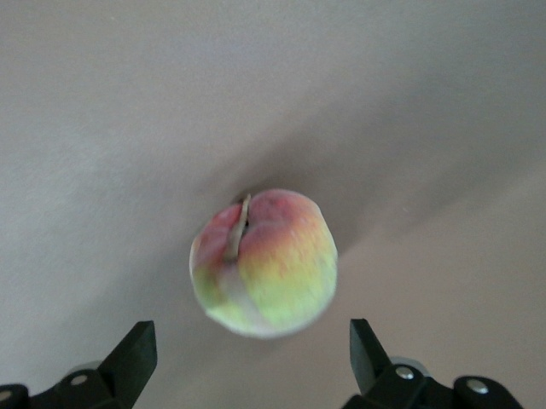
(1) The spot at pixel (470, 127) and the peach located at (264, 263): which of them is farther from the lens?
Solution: The spot at pixel (470, 127).
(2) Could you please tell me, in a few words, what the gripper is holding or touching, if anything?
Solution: Nothing; the gripper is open and empty.
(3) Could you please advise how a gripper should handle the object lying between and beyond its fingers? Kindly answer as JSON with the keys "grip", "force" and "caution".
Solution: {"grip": "close the fingers evenly on opposite sides of its rounded body", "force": "gentle", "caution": "avoid squeezing hard or pulling on the stem, in case it bruises or gets damaged"}
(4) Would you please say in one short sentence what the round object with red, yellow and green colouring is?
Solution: It looks like a peach, possibly an artificial one, with a brown stem.
